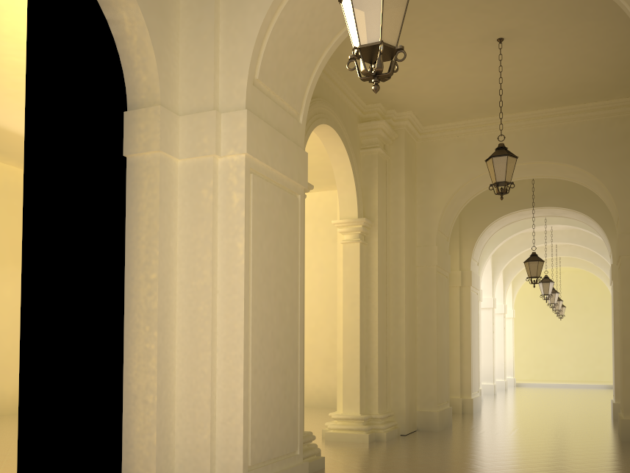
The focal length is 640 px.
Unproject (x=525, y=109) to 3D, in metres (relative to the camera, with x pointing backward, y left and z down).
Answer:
(-13.60, -4.26, -2.51)

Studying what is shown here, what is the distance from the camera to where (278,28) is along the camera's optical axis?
6.77 metres

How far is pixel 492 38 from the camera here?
35.0 feet

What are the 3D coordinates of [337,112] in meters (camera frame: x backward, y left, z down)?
(-11.94, -0.39, -2.18)

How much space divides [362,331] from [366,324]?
26cm

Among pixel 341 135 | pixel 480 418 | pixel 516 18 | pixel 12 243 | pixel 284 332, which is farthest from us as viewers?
pixel 12 243

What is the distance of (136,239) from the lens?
20.4 ft

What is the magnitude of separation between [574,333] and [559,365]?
6.60ft

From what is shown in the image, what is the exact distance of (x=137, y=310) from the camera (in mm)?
6087

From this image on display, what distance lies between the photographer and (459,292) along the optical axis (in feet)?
59.5

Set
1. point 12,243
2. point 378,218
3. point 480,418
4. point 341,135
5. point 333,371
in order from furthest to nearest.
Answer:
point 333,371, point 12,243, point 480,418, point 378,218, point 341,135

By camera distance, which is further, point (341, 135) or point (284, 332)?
point (341, 135)

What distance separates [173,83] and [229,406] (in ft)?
10.5

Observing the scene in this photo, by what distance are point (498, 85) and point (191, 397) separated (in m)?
8.94

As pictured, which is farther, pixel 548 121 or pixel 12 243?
pixel 12 243

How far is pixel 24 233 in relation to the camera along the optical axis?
523 cm

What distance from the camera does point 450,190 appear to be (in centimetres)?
1424

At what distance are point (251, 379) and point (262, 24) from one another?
3420 mm

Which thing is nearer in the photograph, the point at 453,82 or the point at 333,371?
the point at 453,82

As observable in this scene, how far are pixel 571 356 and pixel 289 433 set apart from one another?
3422 cm

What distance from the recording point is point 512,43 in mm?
10823

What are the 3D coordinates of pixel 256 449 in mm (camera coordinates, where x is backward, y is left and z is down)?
(-6101, 570, 2086)

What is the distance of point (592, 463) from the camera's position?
9.48m
